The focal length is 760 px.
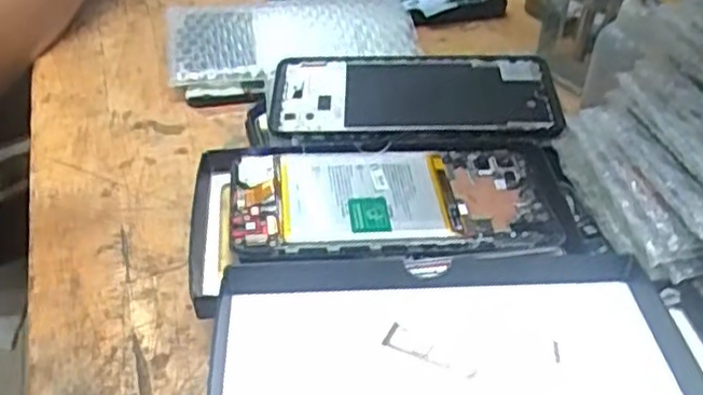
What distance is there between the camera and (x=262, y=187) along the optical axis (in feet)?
1.219

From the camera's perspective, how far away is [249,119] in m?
0.458

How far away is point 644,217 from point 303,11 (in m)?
0.262

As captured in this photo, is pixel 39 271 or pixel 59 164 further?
pixel 59 164

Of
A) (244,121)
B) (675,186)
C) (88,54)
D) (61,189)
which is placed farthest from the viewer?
(88,54)

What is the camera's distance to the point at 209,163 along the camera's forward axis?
397mm

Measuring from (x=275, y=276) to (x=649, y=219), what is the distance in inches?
6.36

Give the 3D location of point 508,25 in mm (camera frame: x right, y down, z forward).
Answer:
(111, -122, 543)

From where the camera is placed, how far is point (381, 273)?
32.1 cm

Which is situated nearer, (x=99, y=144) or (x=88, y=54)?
(x=99, y=144)

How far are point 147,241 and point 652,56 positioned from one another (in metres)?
0.261

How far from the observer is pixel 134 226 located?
0.401 meters

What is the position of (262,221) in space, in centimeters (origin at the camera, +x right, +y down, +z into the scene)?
(-4.2, 1.1, 35.7)

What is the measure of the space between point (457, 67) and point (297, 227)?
0.154m

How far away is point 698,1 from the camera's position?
1.012ft

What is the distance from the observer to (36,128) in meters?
0.451

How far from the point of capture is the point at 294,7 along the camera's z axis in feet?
1.636

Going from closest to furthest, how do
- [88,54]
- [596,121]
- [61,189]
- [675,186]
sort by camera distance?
[675,186] → [596,121] → [61,189] → [88,54]

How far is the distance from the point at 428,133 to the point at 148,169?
0.161 m

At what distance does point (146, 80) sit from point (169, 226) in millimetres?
137

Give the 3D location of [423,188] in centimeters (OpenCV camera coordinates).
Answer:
(3.5, -0.5, 37.5)

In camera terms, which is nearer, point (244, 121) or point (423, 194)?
point (423, 194)

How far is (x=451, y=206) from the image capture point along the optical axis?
36.9cm
